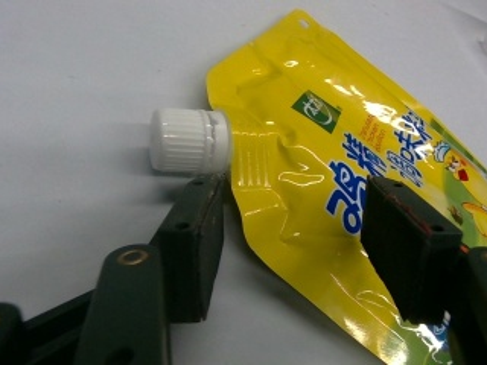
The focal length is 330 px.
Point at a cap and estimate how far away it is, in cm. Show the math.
Location: (190, 133)
Opposite edges: (151, 141), (230, 141)
Apparent size = 230 - 151 = 79 px
Actual size ≈ 2.4 cm
Distance = focal length × actual size / apparent size = 330 × 2.4 / 79 = 10.0 cm
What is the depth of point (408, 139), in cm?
16.3
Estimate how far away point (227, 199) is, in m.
0.107
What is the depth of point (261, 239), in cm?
10.2
